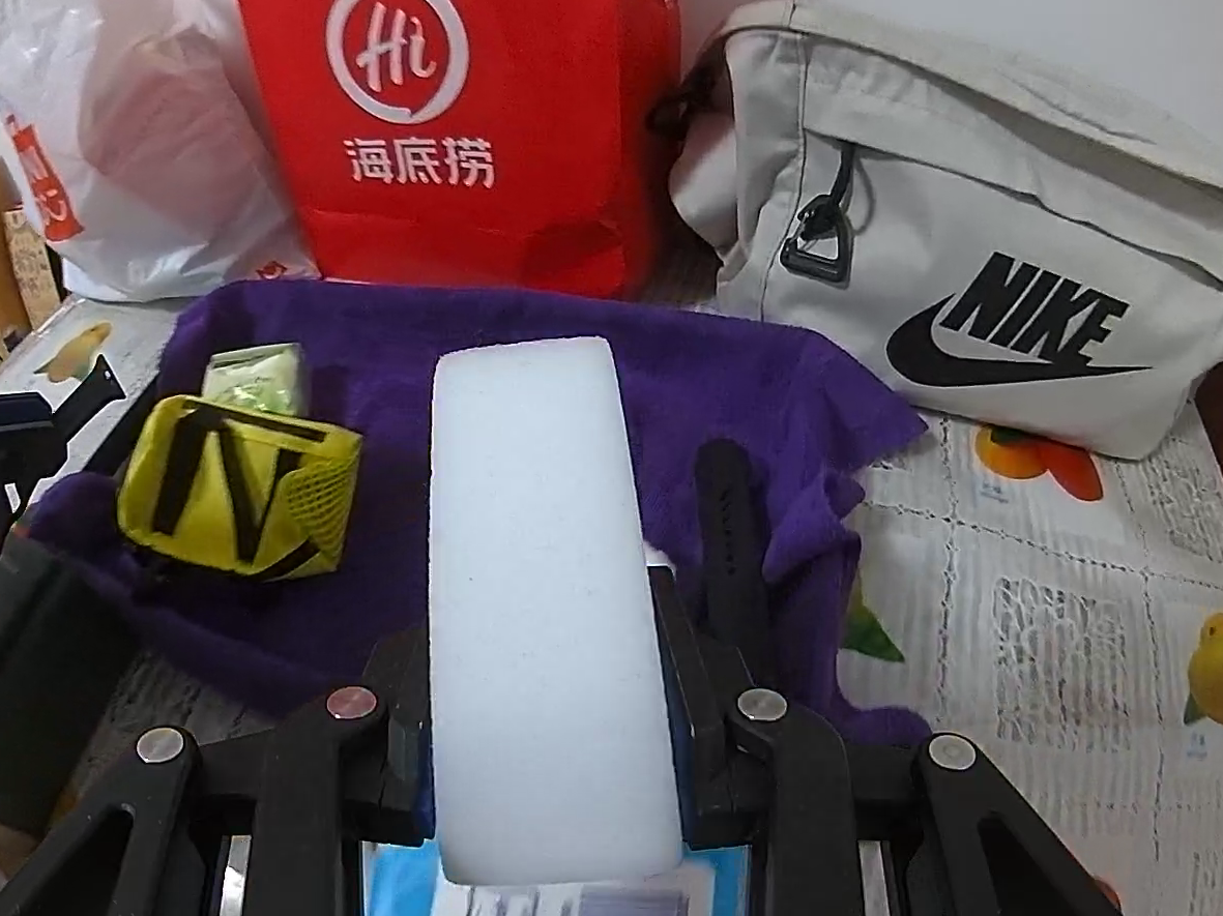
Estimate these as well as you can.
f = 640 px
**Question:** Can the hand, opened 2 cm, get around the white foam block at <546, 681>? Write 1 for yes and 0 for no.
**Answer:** 0

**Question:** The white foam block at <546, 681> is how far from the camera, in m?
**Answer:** Maybe 0.080 m.

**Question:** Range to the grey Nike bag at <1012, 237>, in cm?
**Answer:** That's 21.5 cm.

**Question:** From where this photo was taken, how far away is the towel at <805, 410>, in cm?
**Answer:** Roughly 25.0 cm.

